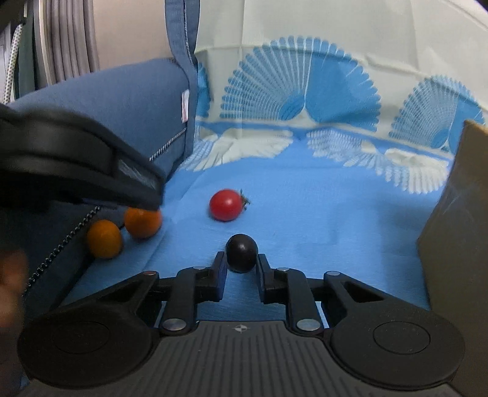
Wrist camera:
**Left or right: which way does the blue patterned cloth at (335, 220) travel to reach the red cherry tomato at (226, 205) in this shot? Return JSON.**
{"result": "left"}

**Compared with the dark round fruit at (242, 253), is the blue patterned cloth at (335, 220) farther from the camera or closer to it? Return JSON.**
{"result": "farther"}

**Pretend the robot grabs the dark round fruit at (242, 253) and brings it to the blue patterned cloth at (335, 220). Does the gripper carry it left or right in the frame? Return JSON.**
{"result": "right"}

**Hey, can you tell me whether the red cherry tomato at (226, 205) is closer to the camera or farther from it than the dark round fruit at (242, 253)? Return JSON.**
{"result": "farther"}

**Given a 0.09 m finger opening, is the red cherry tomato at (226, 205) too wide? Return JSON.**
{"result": false}

